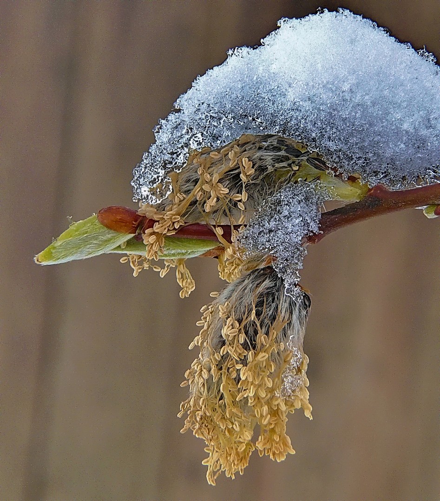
1. What's the z-distance of the ice clump at (315, 102) from the camera?
A: 83 millimetres
B: 39 millimetres
A
2. Need depth of the red bud at (120, 219) from the camera.
A: 41 millimetres
B: 79 millimetres
B
3. So how far away from us is the reddish brown twig at (326, 225) in this picture?
A: 18 millimetres
B: 8 millimetres
C: 85 millimetres
D: 39 millimetres
C
4. Could you estimate how far the willow catkin at (248, 371) is from the camera?
A: 44 millimetres
B: 84 millimetres
C: 12 millimetres
D: 23 millimetres
B
